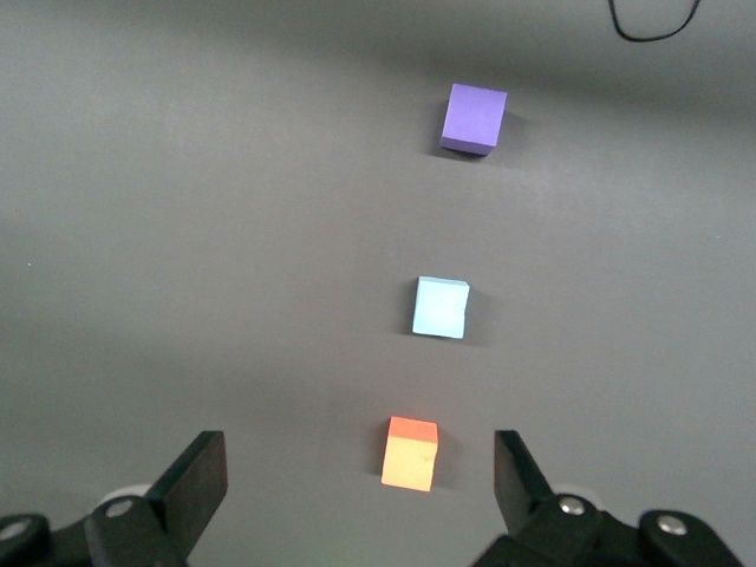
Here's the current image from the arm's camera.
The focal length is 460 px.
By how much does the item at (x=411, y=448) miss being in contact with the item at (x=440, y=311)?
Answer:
11.9cm
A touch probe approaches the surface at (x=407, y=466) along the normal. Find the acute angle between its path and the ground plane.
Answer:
89°
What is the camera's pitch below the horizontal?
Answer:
83°
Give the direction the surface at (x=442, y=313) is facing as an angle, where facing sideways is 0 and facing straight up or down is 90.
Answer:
88°
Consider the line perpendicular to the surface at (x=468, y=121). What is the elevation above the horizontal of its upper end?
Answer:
89°
